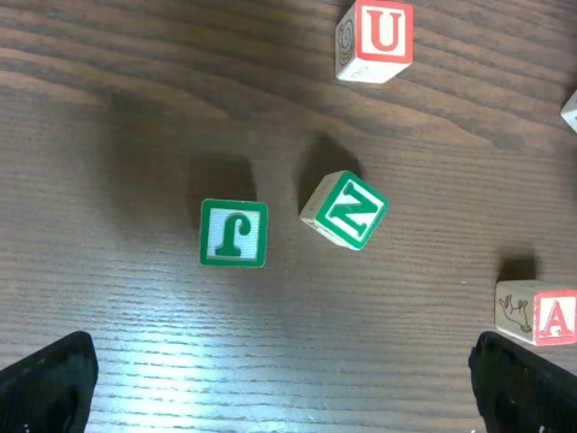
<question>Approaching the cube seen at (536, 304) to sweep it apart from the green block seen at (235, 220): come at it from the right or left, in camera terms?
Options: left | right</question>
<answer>left</answer>
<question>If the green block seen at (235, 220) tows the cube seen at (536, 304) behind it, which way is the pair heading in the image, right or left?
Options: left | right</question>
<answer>left</answer>
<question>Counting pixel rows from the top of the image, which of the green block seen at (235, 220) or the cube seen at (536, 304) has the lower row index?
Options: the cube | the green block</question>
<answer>the green block</answer>
